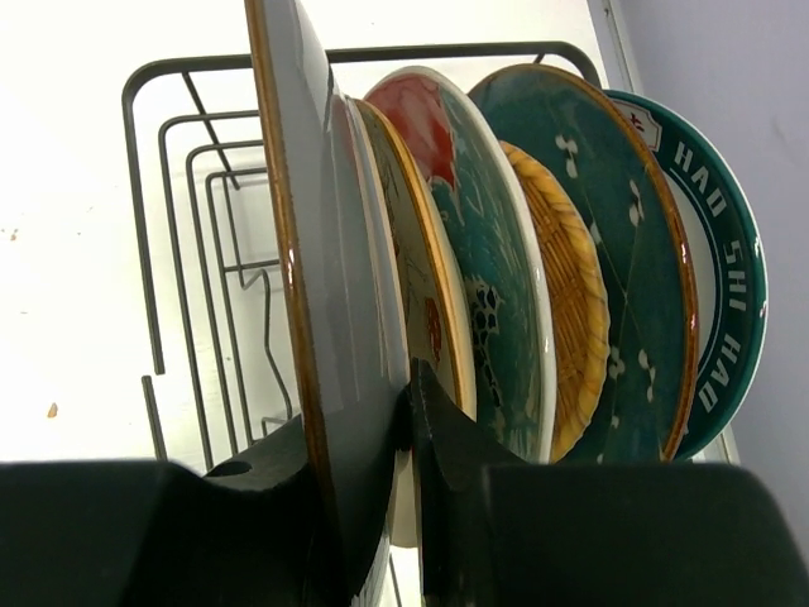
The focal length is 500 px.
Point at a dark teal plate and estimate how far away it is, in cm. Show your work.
Location: (714, 211)
Edges: (673, 113), (732, 416)
Span in the image = √((732 - 673)² + (416 - 113)²) = 309 px
Actual span ≈ 12.3 cm
Depth = focal length · actual span / span in the image = 500 · 12.3 / 309 = 19.9 cm
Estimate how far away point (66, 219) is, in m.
0.311
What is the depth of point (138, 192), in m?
0.226
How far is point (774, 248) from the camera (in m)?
0.372
